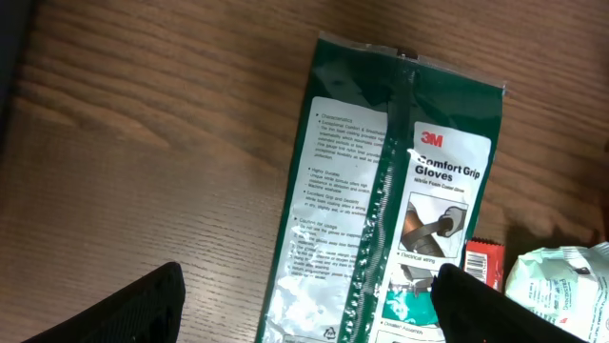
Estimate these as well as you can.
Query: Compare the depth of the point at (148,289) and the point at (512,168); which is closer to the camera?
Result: The point at (148,289)
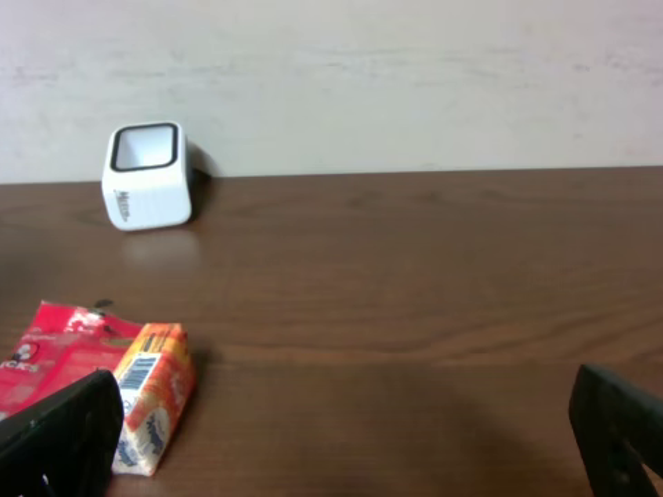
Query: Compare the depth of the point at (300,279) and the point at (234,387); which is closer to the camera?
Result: The point at (234,387)
